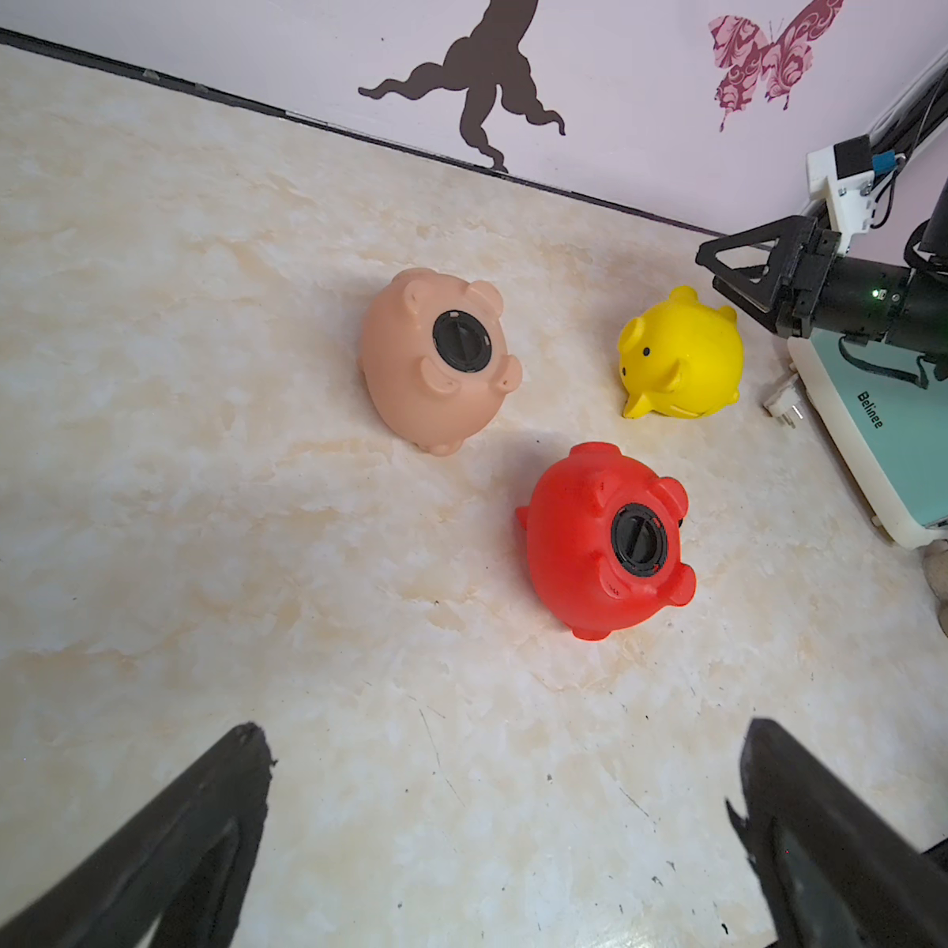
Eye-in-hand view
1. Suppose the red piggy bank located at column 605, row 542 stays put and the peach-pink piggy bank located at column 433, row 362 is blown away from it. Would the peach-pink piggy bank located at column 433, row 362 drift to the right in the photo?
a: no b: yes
a
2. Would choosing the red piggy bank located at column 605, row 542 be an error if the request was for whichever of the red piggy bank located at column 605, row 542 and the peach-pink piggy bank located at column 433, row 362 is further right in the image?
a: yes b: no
b
